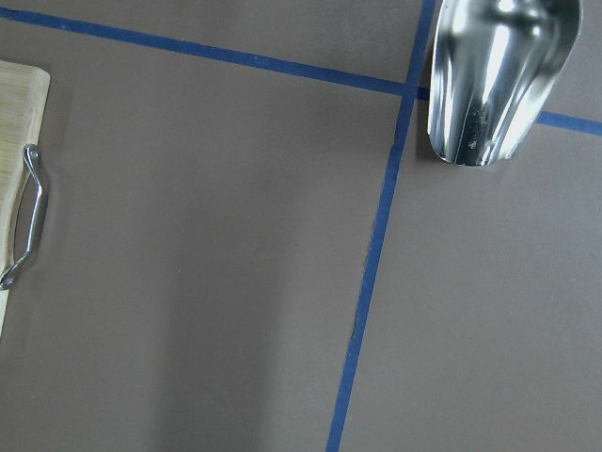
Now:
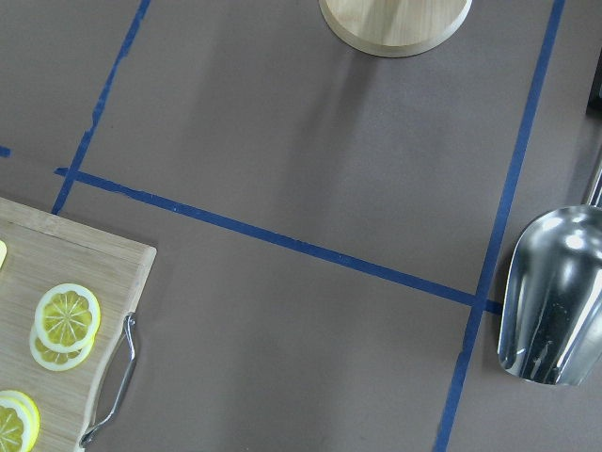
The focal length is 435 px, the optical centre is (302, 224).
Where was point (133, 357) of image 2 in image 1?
[40, 192]
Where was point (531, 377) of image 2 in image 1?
[466, 161]
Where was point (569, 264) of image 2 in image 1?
[500, 30]
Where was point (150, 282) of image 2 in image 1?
[48, 111]
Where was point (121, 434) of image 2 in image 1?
[44, 273]
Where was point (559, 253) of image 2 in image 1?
[489, 20]
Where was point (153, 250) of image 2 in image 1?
[45, 73]
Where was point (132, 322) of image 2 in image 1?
[33, 155]
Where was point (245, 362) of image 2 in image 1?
[165, 184]
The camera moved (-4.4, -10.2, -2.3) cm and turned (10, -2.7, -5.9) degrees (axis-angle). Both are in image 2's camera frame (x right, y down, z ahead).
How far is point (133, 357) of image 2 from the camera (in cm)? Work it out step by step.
Same point in image 1: (40, 192)
Lens distortion: small
With the camera's turn undone = (40, 192) rotated by (-10, 2.7, 5.9) degrees = (69, 243)
Parallax in y = 243 - 357 = -114 px
Pixels from centre = 243 - 224 = 19 px
Depth = (focal length · move down - pixels from centre · move ahead) / parallax = (435 · (-10.2) - 19 · (-2.3)) / (-114) = (-4437 - (-43.7)) / (-114) = -4393.3 / (-114) = 38.5 cm
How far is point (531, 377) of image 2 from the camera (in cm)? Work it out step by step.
Same point in image 1: (466, 161)
Lens distortion: small
With the camera's turn undone = (466, 161) rotated by (-10, 2.7, 5.9) degrees = (490, 255)
Parallax in y = 255 - 377 = -122 px
Pixels from centre = 255 - 224 = 31 px
Depth = (focal length · move down - pixels from centre · move ahead) / parallax = (435 · (-10.2) - 31 · (-2.3)) / (-122) = (-4437 - (-71.3)) / (-122) = -4365.7 / (-122) = 35.8 cm
